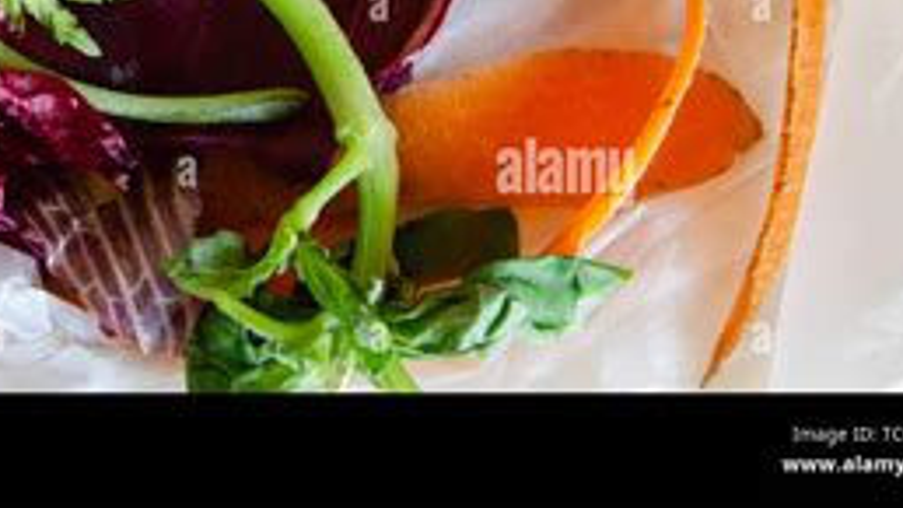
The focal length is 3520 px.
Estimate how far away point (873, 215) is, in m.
0.533
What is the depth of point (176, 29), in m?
0.540
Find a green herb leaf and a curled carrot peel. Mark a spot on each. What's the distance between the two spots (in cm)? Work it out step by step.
Green herb leaf: pixel (502, 306), depth ~ 50.9 cm
Curled carrot peel: pixel (803, 29), depth ~ 53.2 cm
Offset across the image ~ 6.2 cm
Depth offset = 53.2 - 50.9 = 2.3 cm
Distance = sqrt(offset across the image**2 + depth offset**2) = sqrt(6.2**2 + 2.3**2) = 6.6 cm
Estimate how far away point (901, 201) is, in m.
0.531
